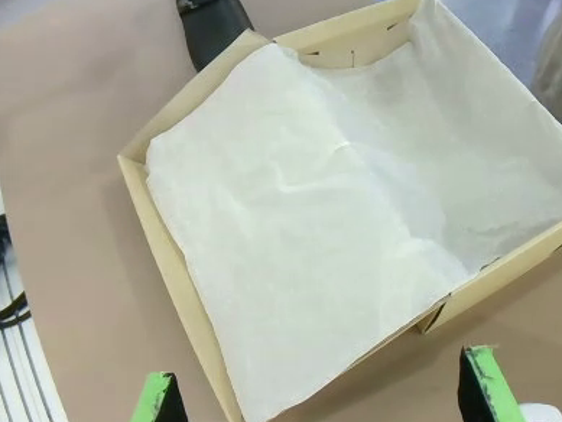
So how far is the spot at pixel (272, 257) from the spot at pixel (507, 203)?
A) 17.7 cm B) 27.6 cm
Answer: B)
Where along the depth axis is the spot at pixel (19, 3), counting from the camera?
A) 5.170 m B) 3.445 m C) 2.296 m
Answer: C)
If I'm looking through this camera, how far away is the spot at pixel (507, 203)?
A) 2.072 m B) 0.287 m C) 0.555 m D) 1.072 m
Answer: C)
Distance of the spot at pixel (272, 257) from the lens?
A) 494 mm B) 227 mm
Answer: A)
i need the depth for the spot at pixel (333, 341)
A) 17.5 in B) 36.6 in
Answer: A)
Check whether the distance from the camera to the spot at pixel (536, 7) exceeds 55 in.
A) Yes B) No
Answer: A)
